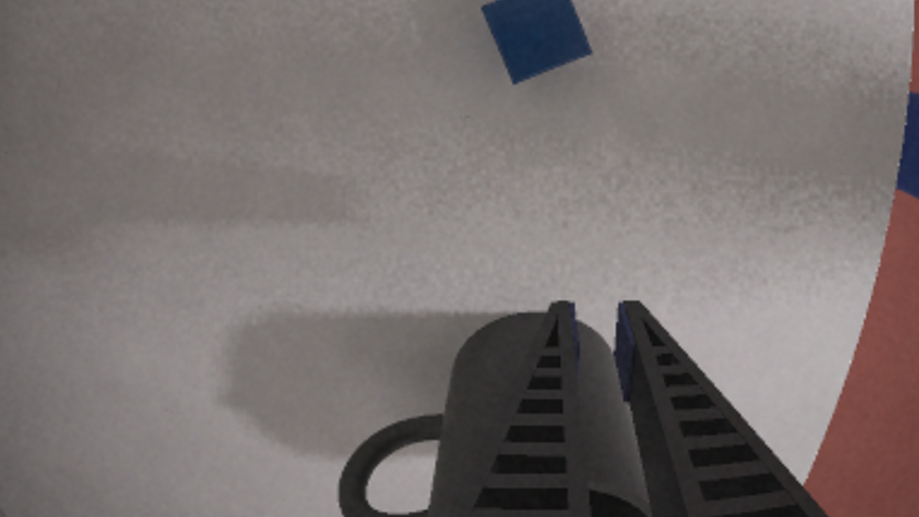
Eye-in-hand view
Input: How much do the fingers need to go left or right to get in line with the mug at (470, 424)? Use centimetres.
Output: 3.1 centimetres left, roughly.
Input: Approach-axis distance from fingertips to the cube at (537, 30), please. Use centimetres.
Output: About 4.9 centimetres, forward only.
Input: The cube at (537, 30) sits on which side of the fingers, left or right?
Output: Left.
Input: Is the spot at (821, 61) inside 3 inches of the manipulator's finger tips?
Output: No
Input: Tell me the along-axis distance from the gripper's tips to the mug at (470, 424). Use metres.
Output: 0.016 metres along the approach axis.
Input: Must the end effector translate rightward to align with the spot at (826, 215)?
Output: Yes
